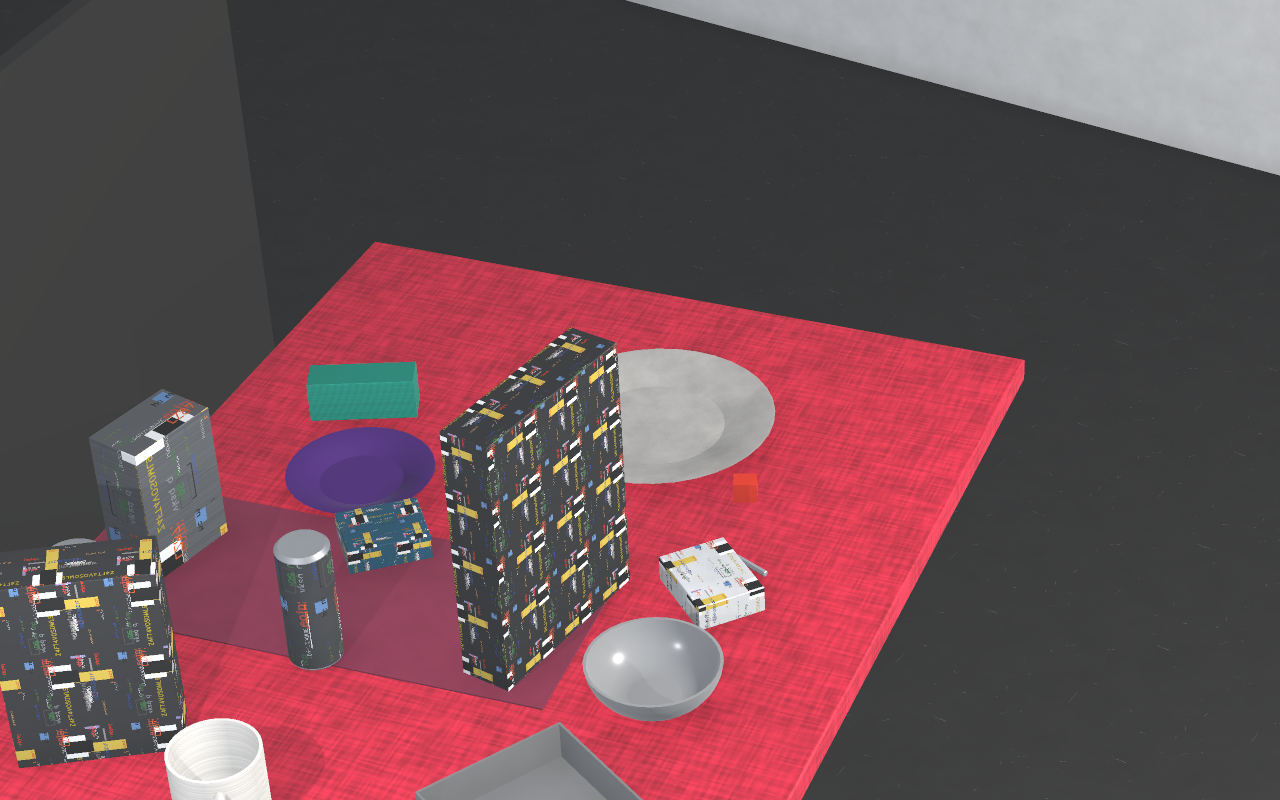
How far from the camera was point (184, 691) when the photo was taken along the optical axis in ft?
8.518

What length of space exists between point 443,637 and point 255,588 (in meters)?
0.211

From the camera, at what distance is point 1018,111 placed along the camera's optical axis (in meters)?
5.105

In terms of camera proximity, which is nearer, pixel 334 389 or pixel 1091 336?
pixel 334 389

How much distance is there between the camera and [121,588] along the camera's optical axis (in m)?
2.417

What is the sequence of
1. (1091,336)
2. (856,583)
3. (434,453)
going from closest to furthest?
(856,583) < (434,453) < (1091,336)

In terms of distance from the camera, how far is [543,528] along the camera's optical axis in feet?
8.329

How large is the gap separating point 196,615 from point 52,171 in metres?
0.540

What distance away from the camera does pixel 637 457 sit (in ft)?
9.438

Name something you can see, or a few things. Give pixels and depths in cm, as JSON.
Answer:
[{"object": "can", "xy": [308, 599], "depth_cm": 255.9}]

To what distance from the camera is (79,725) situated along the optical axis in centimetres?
249.5

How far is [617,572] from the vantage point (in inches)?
105.56

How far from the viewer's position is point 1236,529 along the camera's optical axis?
401.4 centimetres

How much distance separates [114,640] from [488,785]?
1.174 ft

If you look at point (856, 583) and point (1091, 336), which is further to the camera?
point (1091, 336)

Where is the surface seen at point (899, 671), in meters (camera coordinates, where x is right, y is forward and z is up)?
(0.358, 3.779, -0.374)

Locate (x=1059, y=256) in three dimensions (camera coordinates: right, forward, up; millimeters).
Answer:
(714, 4670, 244)

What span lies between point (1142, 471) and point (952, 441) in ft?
4.373
